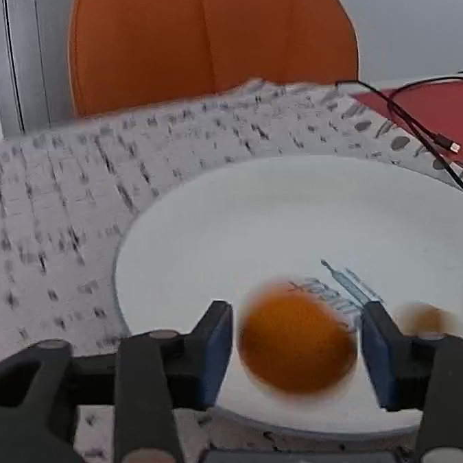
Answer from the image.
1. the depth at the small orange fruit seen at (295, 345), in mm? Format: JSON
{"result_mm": 131}
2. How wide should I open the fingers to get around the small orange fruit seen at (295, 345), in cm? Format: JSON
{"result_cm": 3}
